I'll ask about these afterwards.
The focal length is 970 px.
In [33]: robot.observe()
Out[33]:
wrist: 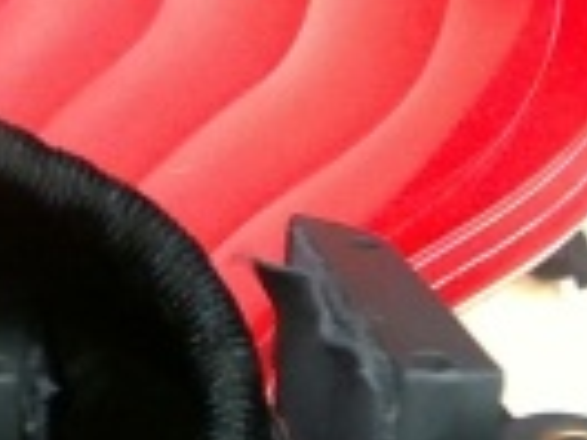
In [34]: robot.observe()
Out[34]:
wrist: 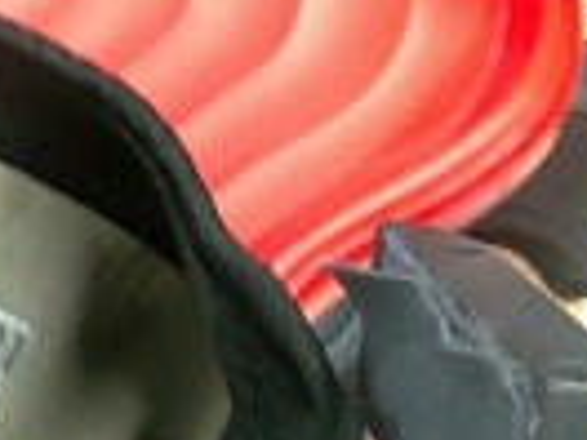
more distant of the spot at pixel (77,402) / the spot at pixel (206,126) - The spot at pixel (206,126).
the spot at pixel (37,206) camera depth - 0.188 meters.
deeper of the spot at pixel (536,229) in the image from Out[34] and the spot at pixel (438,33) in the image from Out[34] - The spot at pixel (536,229) in the image from Out[34].
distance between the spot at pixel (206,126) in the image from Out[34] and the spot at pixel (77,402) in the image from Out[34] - 0.077 meters.
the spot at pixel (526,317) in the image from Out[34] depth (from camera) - 0.094 meters.
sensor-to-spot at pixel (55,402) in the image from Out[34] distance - 0.187 meters.
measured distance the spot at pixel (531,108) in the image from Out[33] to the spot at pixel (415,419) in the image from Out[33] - 0.122 meters.
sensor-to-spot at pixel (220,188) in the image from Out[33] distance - 0.173 meters.
